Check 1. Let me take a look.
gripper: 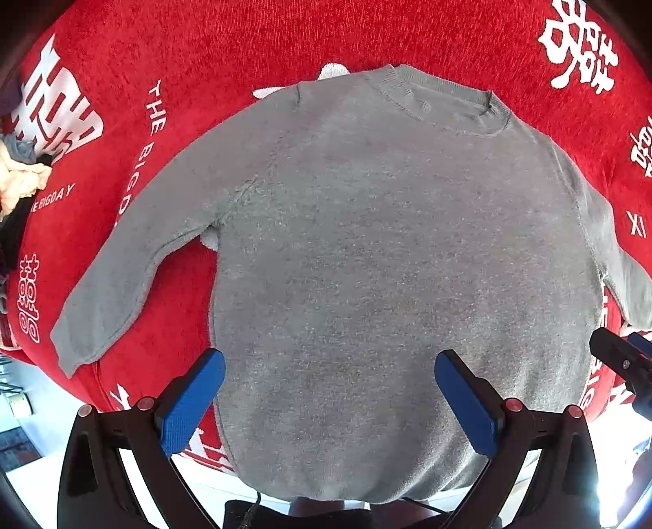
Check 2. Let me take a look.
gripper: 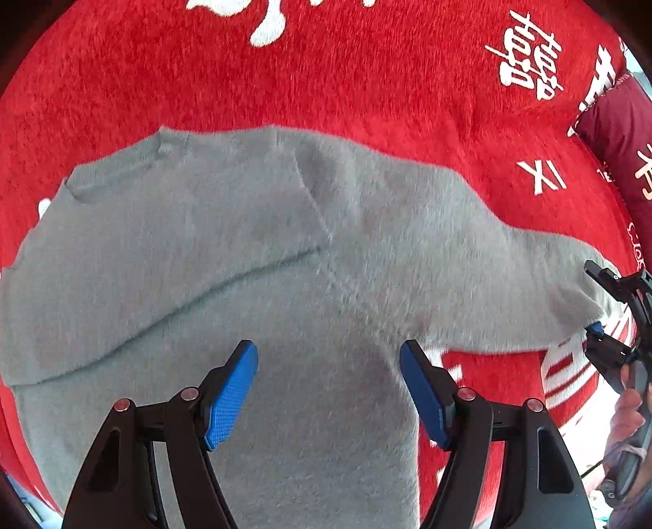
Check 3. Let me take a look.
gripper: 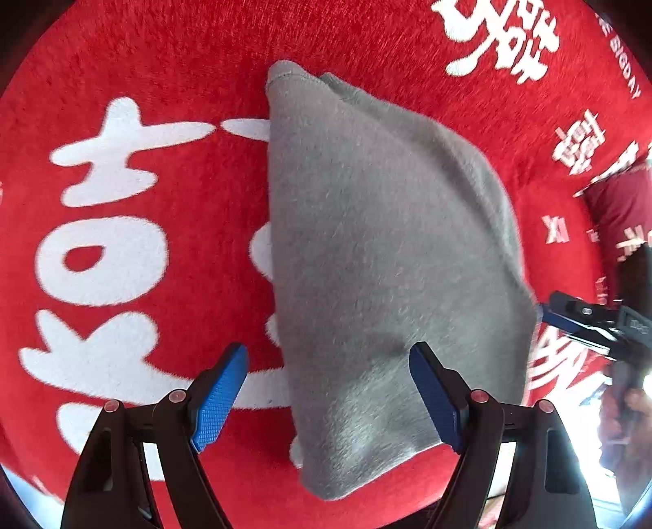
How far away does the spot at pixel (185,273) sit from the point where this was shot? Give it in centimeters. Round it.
16
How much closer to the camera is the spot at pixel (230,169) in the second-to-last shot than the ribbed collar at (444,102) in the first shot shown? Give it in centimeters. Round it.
4
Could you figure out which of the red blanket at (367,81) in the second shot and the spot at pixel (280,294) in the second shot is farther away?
red blanket at (367,81) in the second shot
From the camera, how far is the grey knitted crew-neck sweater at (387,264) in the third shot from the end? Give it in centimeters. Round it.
18
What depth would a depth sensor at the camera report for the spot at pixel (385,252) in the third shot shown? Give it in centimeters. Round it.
13
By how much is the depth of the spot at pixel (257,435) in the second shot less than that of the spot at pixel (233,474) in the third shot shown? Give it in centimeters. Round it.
3
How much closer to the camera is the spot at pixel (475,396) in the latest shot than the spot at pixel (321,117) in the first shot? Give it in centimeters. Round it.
14
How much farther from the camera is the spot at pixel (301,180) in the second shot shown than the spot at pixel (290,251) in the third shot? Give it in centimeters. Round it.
2
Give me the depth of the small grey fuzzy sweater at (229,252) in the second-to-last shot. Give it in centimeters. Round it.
14
